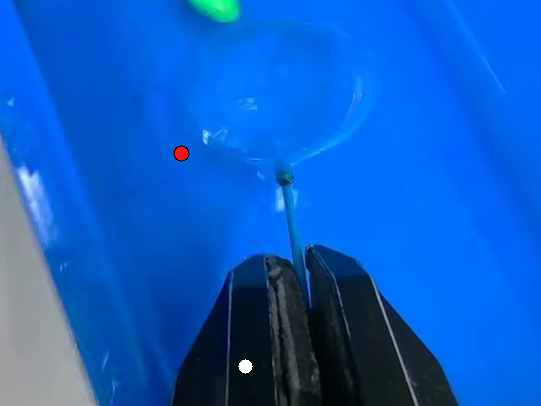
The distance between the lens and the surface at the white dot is 6cm.
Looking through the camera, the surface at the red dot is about 15cm away.
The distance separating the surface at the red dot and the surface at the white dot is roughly 10cm.
